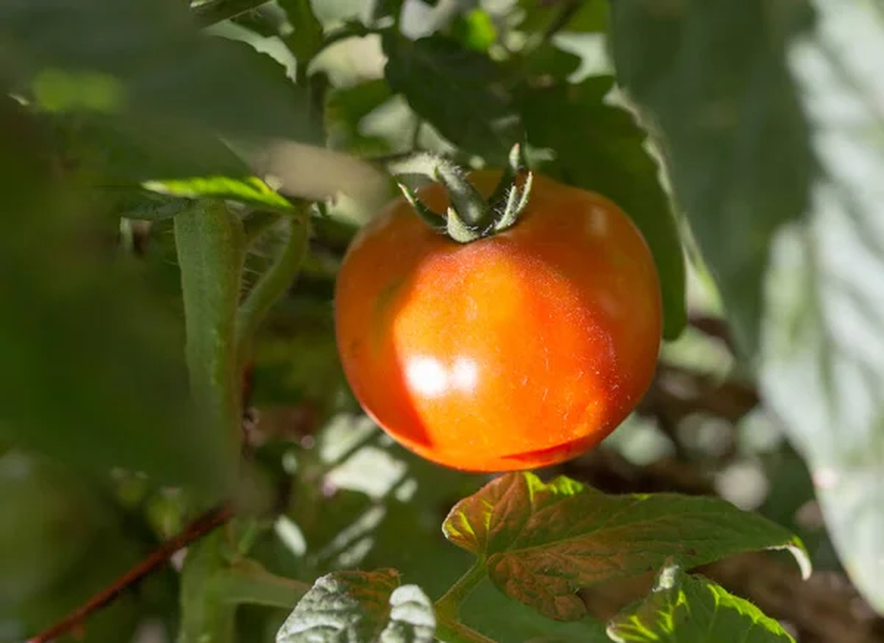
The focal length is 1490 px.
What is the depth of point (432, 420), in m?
0.31
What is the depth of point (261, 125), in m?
0.19
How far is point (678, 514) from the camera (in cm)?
32.4
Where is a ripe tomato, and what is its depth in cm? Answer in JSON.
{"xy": [501, 327], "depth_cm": 30.0}
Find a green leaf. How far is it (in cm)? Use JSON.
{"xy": [597, 537], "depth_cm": 31.8}
